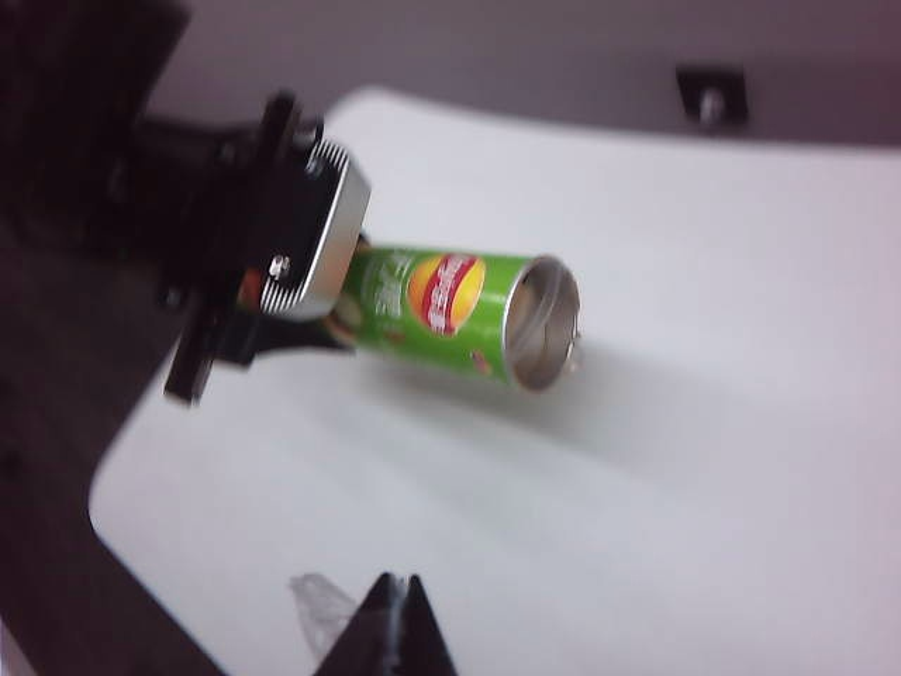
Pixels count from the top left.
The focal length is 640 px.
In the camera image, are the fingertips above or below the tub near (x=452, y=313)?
below
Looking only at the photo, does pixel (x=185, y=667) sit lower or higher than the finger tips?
lower
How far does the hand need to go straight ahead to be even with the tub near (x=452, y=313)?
194 millimeters
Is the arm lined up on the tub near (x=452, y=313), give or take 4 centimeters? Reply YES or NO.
NO
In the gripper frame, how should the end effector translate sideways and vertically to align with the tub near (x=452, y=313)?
right: 2 millimeters, down: 63 millimeters
